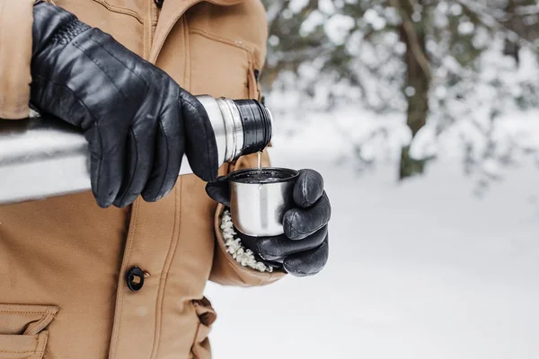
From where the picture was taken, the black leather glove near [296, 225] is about 802 millimetres away.
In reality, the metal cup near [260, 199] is 73 millimetres wide.
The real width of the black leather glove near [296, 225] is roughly 105 millimetres.
